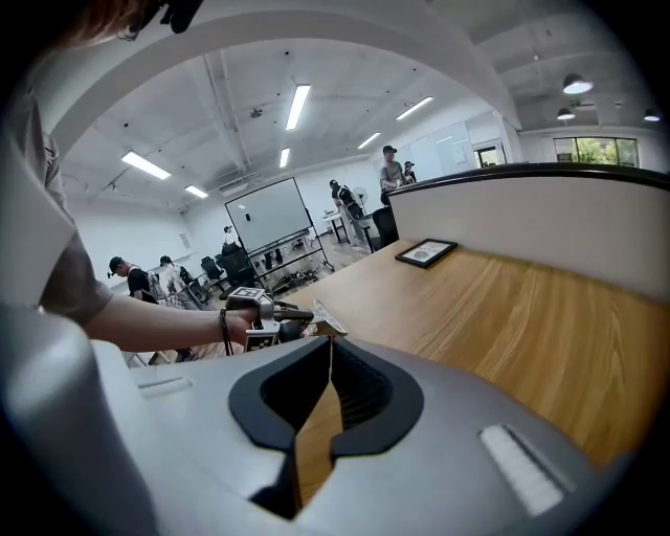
Ranking the clip at (327, 325) and the point at (272, 244) by depth, the farther comes out as the point at (272, 244).
Of the point at (271, 202) and the point at (338, 264), the shallower in depth is the point at (271, 202).
The point at (350, 116) sits three hundred ninety-six centimetres from the camera.
The range from the camera to the point at (280, 191) is two hundred forty-eight centimetres.
Of the point at (203, 182) and the point at (297, 210), the one nearer the lens is the point at (297, 210).
Going straight from the point at (297, 210) to the clip at (327, 325) covers two hundred fifty-eight centimetres.
